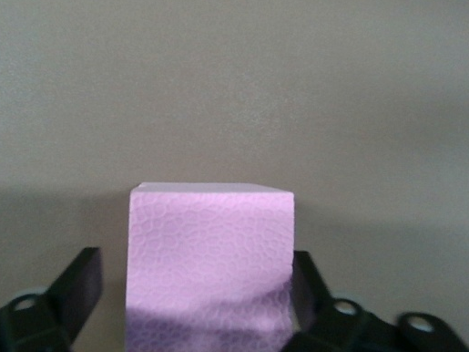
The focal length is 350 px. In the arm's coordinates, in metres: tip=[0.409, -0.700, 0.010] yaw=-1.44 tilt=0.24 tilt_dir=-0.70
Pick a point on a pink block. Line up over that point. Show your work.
Pink block: pixel (211, 265)
Spot straight below the gripper: (196, 270)
Gap right in the picture ~ 0.002 m
Gap up in the picture ~ 0.014 m
Picture right, in the arm's axes = (cos(yaw), sin(yaw)) = (cos(-1.44), sin(-1.44)) = (0.130, -0.991)
Picture up, in the arm's axes = (-sin(yaw), cos(yaw)) = (0.991, 0.130)
Move = gap right * picture right + gap up * picture up = 0.002 * (0.130, -0.991) + 0.014 * (0.991, 0.130) = (0.014, 0.000) m
Target = tip + move = (0.409, -0.700) + (0.014, 0.000) = (0.423, -0.700) m
Length of the move = sqrt(0.014**2 + 0.000**2) = 0.014 m
Lined up before the move (within 0.02 m)? 0.014 < 0.02, so yes
